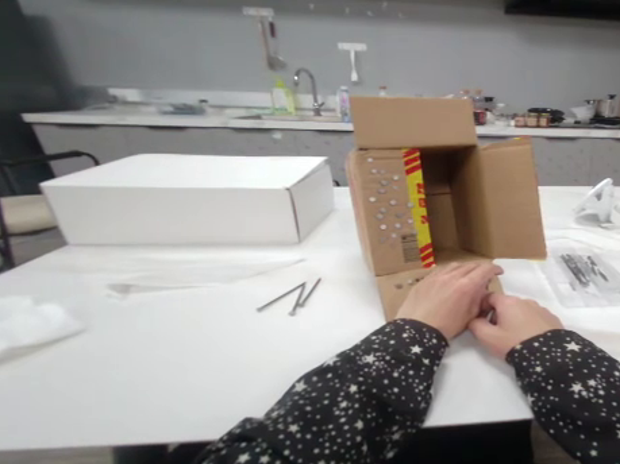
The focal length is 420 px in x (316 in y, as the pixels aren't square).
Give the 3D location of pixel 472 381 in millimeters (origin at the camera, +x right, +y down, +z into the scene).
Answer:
(139, 185, 376)

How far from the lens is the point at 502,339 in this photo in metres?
0.376

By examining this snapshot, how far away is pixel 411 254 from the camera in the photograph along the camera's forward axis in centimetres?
53.2

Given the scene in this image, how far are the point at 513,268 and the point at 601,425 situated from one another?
363 millimetres

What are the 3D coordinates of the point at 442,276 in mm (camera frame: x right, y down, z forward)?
(129, 64, 437)

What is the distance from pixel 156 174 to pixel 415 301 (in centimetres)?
58.5

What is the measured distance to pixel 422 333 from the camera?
0.397 metres

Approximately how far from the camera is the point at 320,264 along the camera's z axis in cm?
70.1

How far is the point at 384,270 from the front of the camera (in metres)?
0.531

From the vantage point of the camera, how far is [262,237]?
793mm

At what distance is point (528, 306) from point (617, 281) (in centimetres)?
21.2

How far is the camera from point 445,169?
65.5 centimetres

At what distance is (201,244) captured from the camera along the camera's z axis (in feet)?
2.833

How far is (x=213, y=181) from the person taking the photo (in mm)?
801

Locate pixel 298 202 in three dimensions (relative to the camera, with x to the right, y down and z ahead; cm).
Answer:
(-1.5, -6.4, 77.7)

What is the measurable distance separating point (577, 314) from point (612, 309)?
4.7 centimetres
